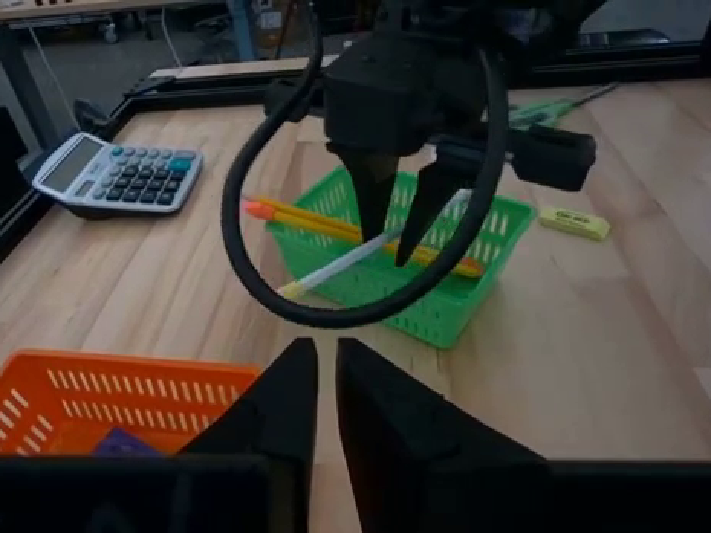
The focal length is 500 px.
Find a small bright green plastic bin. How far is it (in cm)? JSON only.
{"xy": [435, 319], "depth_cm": 30.0}
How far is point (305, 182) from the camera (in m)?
0.50
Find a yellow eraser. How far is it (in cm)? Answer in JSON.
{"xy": [564, 220], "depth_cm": 39.4}
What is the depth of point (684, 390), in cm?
27.5
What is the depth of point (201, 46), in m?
3.35
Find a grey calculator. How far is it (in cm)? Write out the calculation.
Pixel: (109, 180)
Edges: (40, 168), (190, 191)
Apparent span = sqrt((190 - 40)**2 + (191 - 168)**2) = 152 px
True span ~ 15.2 cm
Depth = focal length * true span / apparent span = 500 * 15.2 / 152 = 50.0 cm
